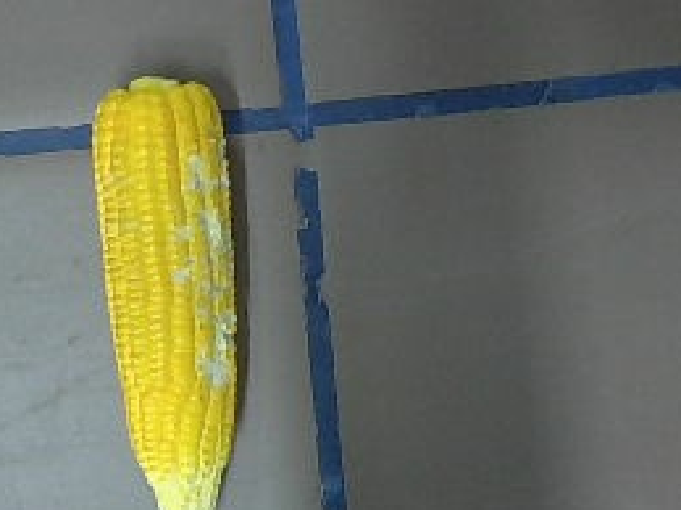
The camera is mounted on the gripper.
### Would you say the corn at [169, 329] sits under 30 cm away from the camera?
No

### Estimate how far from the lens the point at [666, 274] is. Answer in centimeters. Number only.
52.4

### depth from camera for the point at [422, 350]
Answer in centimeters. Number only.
52.1

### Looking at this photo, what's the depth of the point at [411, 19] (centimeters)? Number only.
50.3

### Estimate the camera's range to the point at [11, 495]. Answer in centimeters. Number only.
51.4

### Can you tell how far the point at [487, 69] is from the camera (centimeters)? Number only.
50.8

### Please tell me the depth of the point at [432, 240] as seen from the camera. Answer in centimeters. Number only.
51.5

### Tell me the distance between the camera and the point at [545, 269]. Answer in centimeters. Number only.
52.0

